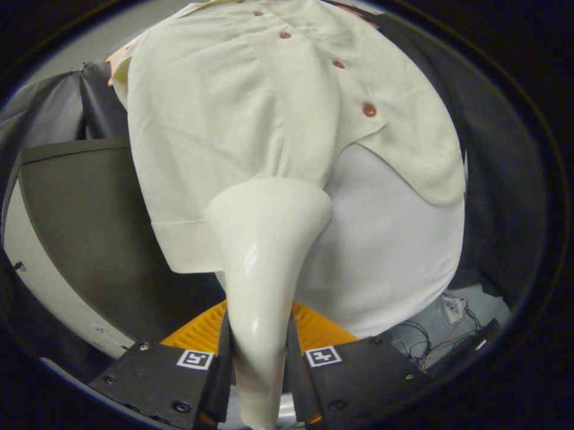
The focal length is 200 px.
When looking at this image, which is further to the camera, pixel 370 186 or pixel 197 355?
pixel 370 186

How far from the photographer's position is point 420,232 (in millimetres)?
191

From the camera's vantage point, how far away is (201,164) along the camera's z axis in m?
0.17

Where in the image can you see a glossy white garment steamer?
[262, 250]

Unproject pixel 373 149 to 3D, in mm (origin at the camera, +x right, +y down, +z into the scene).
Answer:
(86, -73, 169)

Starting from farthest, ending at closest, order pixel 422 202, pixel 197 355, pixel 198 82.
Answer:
pixel 422 202
pixel 198 82
pixel 197 355

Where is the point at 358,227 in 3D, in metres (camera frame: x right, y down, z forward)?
(0.072, 0.013, 0.187)

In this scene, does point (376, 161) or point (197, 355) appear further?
point (376, 161)

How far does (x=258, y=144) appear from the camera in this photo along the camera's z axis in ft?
0.54

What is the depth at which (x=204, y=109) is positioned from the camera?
0.15m

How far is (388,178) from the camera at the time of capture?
176 mm

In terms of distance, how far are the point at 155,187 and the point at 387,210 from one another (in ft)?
0.79

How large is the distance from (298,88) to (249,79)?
5.0 centimetres

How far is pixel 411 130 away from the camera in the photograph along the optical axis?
0.520 feet

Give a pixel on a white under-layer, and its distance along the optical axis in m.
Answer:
(388, 238), 0.190 m

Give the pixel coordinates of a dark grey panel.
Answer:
(95, 227)

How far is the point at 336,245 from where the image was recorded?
7.33 inches

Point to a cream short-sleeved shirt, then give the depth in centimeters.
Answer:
(209, 120), 15.9 centimeters

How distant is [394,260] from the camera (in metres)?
0.19

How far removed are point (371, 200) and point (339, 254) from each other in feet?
0.23

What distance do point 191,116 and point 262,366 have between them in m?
0.24
